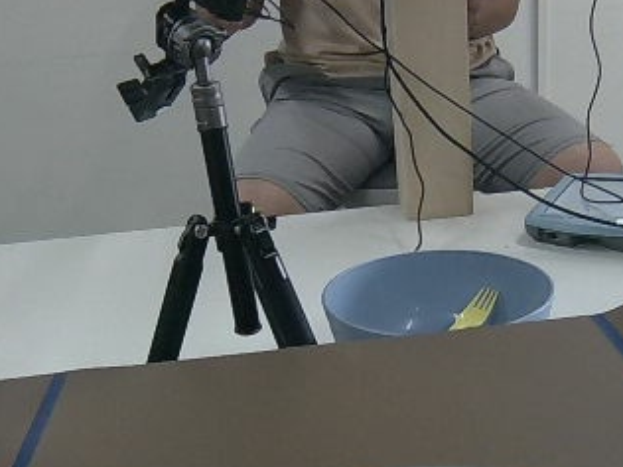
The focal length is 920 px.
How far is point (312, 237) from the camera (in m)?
1.23
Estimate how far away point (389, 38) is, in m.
1.17
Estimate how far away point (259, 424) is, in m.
0.58
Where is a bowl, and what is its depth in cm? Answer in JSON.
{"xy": [411, 294], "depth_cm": 85.4}
